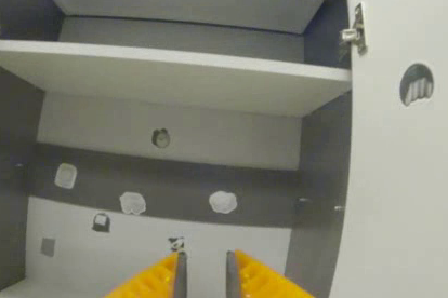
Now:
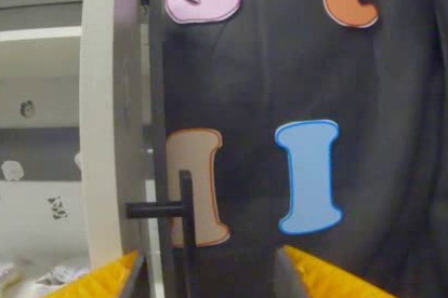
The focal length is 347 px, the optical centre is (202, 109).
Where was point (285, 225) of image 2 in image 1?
hidden
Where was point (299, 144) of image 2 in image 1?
hidden
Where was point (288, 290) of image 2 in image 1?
on the gripper
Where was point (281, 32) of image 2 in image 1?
hidden
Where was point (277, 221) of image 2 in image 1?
hidden
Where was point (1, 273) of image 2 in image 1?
out of view
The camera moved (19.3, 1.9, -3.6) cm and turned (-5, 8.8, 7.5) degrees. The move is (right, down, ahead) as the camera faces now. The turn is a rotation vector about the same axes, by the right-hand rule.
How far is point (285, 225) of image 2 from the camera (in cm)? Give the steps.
In image 1: hidden, so can't triangulate
Depth ≈ 72.4 cm
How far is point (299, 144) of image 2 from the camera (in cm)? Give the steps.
In image 1: hidden, so can't triangulate
Depth ≈ 74.5 cm
